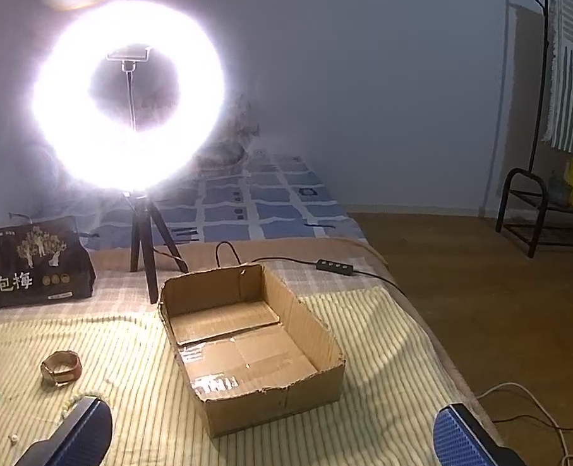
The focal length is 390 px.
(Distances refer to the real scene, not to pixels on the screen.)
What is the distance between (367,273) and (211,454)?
0.469 meters

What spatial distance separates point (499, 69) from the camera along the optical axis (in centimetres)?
186.3

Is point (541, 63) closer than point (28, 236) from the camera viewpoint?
No

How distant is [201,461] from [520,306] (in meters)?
1.350

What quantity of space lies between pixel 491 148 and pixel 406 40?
80.8 cm

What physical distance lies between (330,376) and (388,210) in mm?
1850

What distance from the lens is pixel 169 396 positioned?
424 mm

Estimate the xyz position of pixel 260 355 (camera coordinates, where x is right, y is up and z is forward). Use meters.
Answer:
(-0.034, -0.161, 0.498)

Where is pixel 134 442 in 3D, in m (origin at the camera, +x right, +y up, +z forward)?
(-0.165, -0.223, 0.355)

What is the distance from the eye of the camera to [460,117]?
6.433ft

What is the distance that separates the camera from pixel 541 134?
164.8 cm

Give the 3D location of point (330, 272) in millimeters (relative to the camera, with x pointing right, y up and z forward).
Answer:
(83, -75, 733)

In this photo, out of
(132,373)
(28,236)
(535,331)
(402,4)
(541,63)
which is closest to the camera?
(132,373)

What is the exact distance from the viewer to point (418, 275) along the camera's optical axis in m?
1.487

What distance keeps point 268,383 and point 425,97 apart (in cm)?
188.4

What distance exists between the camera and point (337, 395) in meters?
0.422

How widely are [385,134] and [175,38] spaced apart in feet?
5.283

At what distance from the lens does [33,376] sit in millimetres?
430

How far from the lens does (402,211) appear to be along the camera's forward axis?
215.9 centimetres

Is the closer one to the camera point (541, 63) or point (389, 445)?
point (389, 445)

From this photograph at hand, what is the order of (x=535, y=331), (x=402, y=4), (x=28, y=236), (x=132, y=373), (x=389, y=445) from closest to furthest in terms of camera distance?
(x=389, y=445) → (x=132, y=373) → (x=28, y=236) → (x=535, y=331) → (x=402, y=4)

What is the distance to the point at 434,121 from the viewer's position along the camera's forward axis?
1958mm

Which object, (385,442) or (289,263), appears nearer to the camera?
(385,442)
